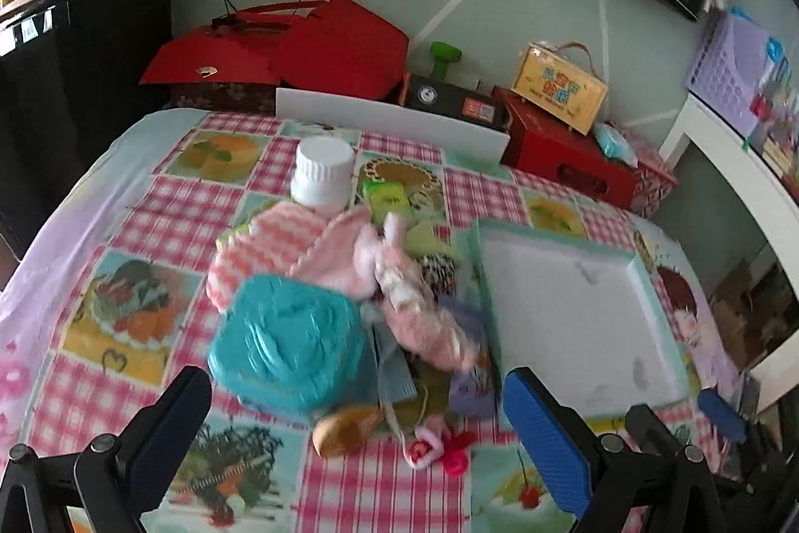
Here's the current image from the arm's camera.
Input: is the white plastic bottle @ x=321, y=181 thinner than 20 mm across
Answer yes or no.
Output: No.
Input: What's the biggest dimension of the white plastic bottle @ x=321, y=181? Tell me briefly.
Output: Maybe 72 mm.
